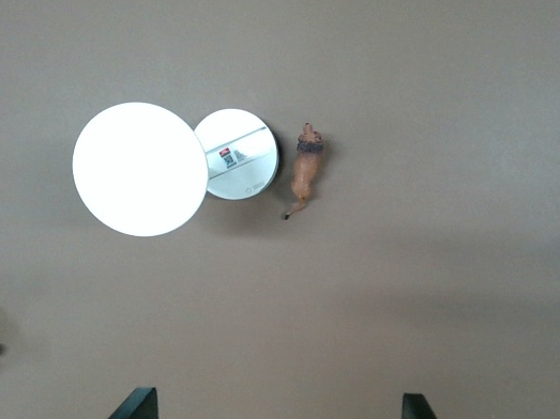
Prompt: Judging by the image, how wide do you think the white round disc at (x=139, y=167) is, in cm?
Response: 11.7 cm or so.

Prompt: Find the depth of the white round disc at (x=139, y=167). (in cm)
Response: Its depth is about 36.9 cm.

